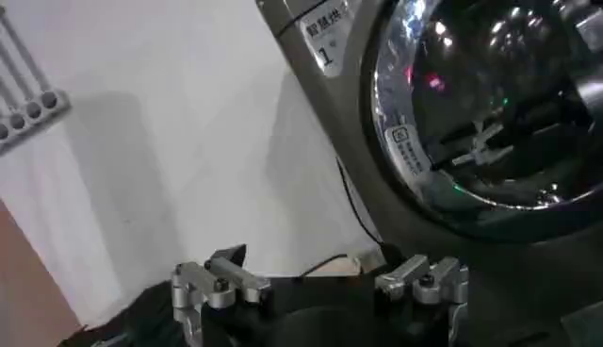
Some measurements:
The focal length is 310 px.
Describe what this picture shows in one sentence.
A tilted view from a gripper-mounted camera shows a dark grey front-loading laundry machine with a round glass door beside a white surface, with metal gripper fingers along the bottom edge and some dark material at the lower left.
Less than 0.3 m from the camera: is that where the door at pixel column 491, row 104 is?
no
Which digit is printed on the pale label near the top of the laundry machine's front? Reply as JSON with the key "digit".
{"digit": "1"}
